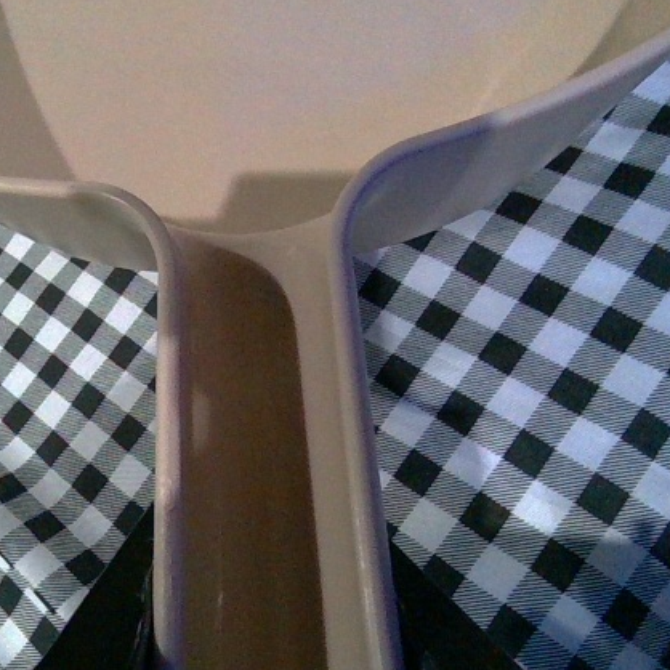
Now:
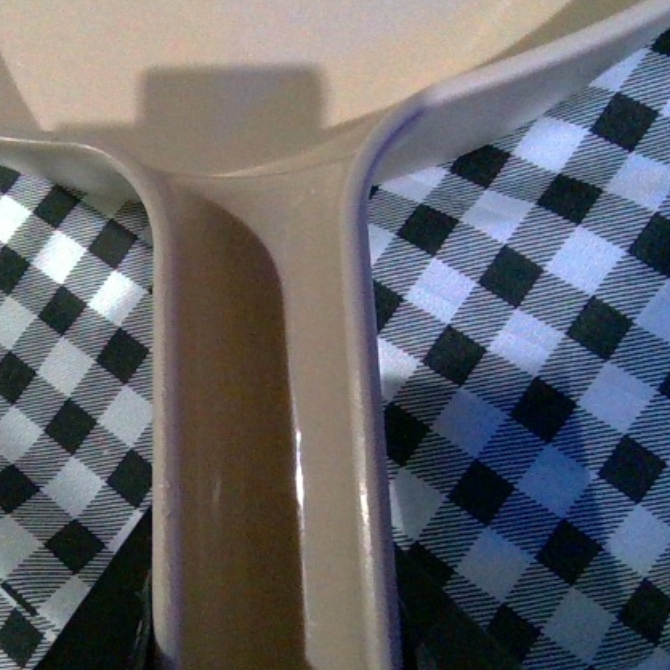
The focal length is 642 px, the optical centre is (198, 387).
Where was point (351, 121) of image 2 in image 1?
hidden
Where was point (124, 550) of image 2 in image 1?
on the gripper
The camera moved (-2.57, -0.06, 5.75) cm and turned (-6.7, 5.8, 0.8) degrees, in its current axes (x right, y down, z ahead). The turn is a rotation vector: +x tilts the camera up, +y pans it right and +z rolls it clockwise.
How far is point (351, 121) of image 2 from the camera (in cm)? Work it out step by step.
In image 1: hidden, so can't triangulate
Depth ≈ 14.6 cm
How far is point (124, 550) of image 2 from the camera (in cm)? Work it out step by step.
In image 1: it moves with the camera, so can't triangulate
Depth ≈ 8.5 cm
